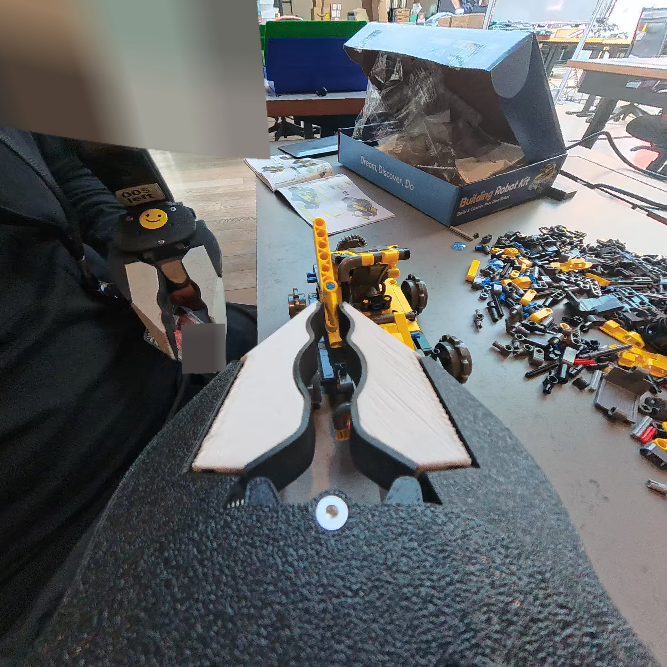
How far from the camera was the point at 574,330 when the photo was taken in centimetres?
26.0

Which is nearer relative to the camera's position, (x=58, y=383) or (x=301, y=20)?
(x=58, y=383)

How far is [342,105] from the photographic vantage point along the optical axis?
71.0 cm

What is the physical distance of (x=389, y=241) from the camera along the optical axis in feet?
1.261

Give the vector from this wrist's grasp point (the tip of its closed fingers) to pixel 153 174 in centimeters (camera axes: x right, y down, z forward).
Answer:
(-15.6, -12.4, 9.0)

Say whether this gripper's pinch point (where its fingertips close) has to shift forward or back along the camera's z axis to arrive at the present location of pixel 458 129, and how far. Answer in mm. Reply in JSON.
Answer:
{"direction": "forward", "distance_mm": 307}

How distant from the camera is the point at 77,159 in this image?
0.329 meters

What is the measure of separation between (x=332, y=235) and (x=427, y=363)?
342 millimetres

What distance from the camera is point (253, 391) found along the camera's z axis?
0.272 ft

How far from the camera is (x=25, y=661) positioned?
0.156 meters

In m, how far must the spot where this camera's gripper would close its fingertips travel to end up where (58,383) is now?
0.228

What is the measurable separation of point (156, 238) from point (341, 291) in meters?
0.205

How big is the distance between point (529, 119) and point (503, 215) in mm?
119

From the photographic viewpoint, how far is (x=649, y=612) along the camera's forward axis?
139 mm

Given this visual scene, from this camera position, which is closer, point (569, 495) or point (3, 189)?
point (569, 495)

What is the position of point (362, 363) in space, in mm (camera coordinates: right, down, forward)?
(10, 10, 96)

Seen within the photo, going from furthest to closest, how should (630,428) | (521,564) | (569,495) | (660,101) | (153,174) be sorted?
1. (660,101)
2. (153,174)
3. (630,428)
4. (569,495)
5. (521,564)

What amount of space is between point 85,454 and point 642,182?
0.904 metres

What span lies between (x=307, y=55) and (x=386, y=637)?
99.0 cm

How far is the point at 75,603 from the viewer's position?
0.044 metres

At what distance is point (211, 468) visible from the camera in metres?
0.063

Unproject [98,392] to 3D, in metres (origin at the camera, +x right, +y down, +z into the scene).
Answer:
(-0.202, 0.050, 0.240)

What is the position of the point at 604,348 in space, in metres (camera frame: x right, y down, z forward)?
(0.237, 0.013, 0.245)

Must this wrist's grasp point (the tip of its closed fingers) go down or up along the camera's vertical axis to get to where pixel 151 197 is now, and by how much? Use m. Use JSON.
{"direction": "up", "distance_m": 0.117}

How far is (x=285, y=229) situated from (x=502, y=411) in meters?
0.354

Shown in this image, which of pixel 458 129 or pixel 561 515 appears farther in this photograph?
pixel 458 129

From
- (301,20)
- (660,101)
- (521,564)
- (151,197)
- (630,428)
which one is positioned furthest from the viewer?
(660,101)
